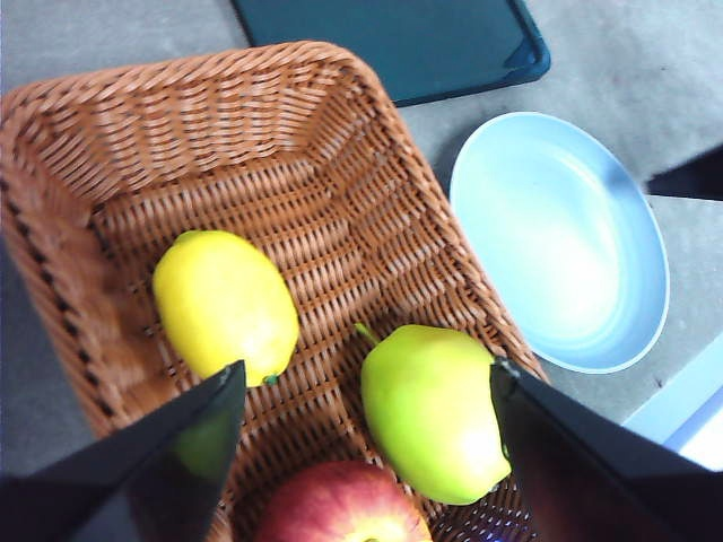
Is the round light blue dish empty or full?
Empty
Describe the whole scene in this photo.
Dark gripper fingers reach over a brown woven container holding what look like a yellow lemon, a green fruit with a stem and a red apple. A round, pale blue dish sits to the right, and a dark teal flat object lies at the top. Everything rests on a grey surface.
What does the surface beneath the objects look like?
A mottled grey surface
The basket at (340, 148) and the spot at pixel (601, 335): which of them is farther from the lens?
the spot at pixel (601, 335)
